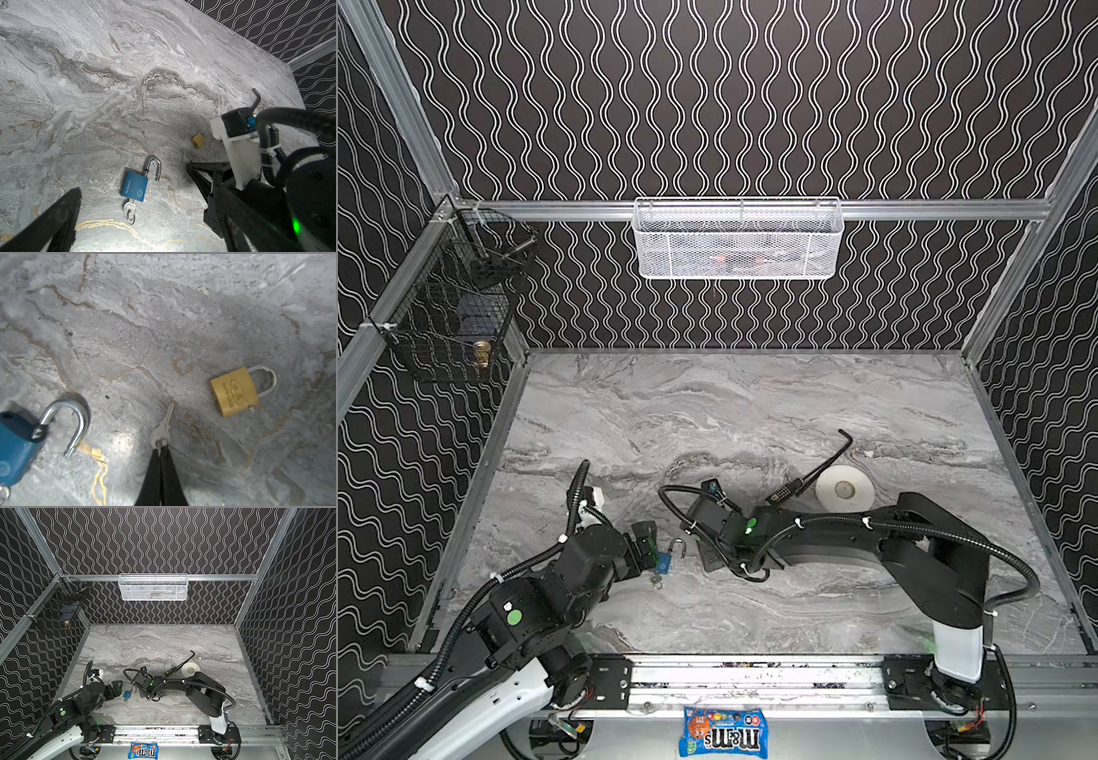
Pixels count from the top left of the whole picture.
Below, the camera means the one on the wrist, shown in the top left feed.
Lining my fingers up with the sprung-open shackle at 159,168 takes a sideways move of 2 cm right.
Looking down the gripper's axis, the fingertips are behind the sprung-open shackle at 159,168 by 13 cm.
